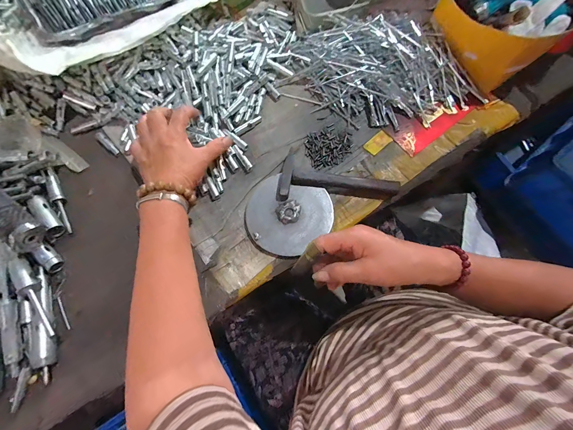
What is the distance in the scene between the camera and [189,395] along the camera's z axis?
233 mm

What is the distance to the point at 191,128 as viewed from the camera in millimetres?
440

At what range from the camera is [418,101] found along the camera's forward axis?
45.6 centimetres

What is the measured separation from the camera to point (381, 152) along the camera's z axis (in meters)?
0.444

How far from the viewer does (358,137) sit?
45.3cm

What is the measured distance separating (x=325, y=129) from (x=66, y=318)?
0.474m

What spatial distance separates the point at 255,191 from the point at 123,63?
0.315 m

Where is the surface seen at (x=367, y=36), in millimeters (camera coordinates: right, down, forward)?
(131, -289, 446)

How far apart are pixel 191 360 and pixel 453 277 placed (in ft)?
0.945

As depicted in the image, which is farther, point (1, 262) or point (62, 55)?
point (62, 55)

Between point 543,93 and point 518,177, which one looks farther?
point 518,177

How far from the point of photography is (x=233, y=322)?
0.537m

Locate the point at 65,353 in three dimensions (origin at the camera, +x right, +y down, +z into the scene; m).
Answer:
(-0.303, 0.189, 0.378)

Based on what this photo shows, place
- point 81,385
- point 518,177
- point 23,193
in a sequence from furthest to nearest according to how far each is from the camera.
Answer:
point 518,177, point 23,193, point 81,385

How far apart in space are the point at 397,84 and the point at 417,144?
0.106 meters

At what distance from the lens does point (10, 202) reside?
0.378 m

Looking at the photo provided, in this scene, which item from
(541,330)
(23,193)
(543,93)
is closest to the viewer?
(541,330)

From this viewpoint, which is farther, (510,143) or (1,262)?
(510,143)

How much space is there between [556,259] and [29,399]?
1.196 meters

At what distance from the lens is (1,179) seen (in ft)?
1.355

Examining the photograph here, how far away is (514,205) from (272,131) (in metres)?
0.747

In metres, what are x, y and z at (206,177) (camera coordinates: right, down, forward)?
(-0.125, -0.059, 0.430)

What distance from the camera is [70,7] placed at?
460mm
